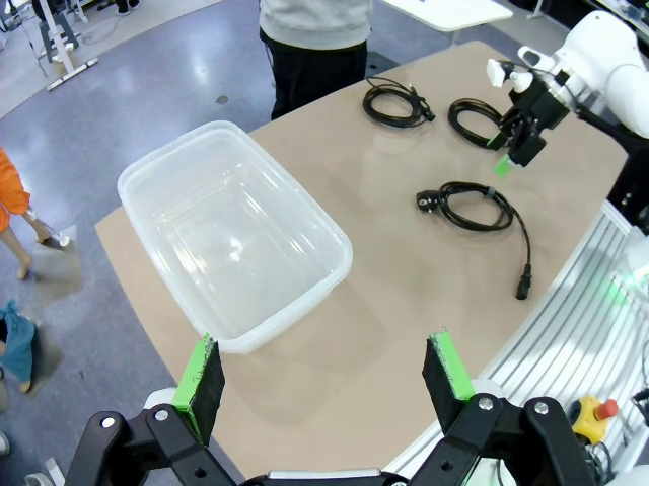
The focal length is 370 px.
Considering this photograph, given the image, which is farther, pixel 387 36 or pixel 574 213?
pixel 387 36

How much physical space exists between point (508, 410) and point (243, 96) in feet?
7.593

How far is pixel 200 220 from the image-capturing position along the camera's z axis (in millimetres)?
582

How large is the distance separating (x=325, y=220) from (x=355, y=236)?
13.5 centimetres

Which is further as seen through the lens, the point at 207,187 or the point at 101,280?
the point at 101,280

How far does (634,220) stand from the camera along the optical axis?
1581 mm

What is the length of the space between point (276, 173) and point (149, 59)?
2.646 m

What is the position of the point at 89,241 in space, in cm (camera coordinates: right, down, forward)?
(-114.4, -4.5, 156.1)

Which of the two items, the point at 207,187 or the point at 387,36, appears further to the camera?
the point at 387,36

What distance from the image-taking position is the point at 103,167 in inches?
71.03

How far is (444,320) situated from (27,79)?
3.872 meters

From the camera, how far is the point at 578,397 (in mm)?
596

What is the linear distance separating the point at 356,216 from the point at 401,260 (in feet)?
0.349

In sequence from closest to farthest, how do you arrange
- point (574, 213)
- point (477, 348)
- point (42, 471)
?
point (477, 348) → point (574, 213) → point (42, 471)

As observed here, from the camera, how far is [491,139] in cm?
73.1

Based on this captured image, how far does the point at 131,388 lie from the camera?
1.238 meters

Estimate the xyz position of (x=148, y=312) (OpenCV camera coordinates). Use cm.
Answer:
(-26.1, 9.3, 50.5)

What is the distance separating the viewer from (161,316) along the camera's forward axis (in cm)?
50.5

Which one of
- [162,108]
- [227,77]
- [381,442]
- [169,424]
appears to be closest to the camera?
[169,424]

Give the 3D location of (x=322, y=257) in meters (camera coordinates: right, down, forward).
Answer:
(0.000, 0.010, 0.521)

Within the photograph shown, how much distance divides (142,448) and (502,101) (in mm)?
988

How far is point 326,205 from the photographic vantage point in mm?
618

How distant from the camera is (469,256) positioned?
57.9cm
